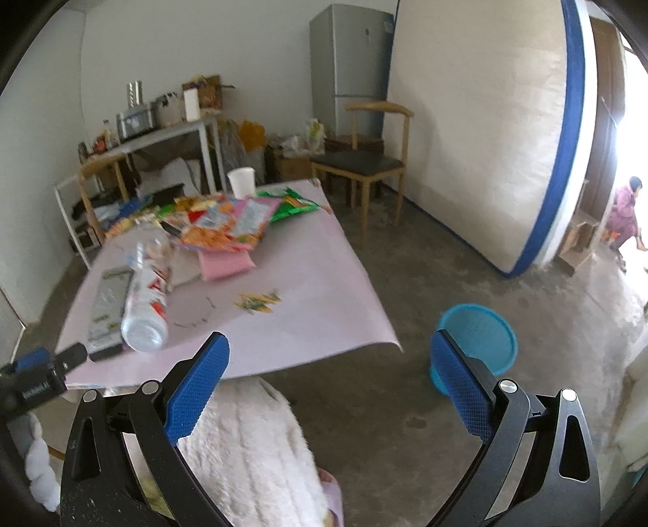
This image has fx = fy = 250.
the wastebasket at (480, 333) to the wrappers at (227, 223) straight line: 74.7 centimeters
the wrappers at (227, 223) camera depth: 42.7 centimeters
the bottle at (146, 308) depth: 24.8 centimeters
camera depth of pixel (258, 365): 25.9 centimeters
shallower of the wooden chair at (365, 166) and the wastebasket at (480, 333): the wastebasket
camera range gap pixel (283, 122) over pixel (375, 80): 54.3 centimeters
